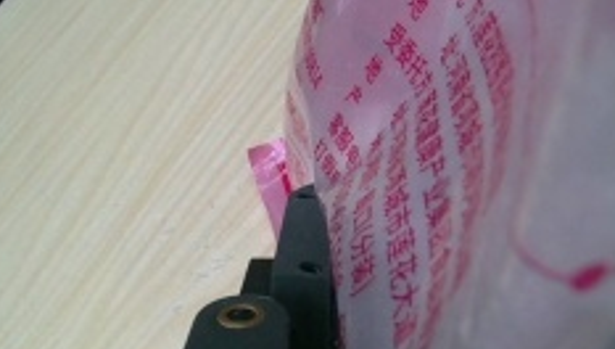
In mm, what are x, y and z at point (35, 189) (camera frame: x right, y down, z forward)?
(-127, 7, 278)

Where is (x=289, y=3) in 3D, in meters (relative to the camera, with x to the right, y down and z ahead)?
(-0.007, -0.069, 0.243)

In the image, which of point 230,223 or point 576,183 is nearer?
point 576,183

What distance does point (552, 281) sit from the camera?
0.172 feet

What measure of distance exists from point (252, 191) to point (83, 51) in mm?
172

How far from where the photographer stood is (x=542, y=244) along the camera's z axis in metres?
0.05

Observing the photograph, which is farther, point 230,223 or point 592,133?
point 230,223

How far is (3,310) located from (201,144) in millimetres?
111

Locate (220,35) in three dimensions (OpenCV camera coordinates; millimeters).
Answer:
(-37, -59, 259)

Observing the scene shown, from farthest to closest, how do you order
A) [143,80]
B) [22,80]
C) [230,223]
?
[22,80], [143,80], [230,223]

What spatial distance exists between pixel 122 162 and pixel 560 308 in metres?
0.22

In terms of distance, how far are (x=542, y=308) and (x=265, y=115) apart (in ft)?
0.56

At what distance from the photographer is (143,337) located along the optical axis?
193mm

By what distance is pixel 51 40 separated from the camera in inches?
13.76

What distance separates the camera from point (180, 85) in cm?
25.6

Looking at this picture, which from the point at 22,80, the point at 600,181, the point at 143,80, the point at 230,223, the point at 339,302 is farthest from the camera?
the point at 22,80

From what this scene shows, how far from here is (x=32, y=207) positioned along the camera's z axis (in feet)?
0.89

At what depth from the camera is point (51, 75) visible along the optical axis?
0.33 m

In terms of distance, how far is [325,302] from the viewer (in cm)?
8.4

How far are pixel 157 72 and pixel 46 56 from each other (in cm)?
10.9

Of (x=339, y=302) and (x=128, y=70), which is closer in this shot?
(x=339, y=302)

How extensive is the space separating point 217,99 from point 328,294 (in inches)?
6.45

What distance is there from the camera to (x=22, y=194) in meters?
0.28
